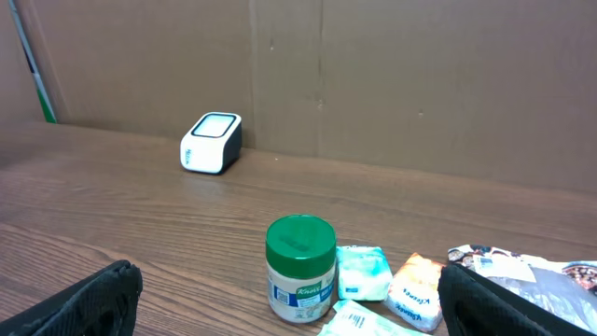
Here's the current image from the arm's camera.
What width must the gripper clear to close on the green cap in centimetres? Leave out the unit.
6.0

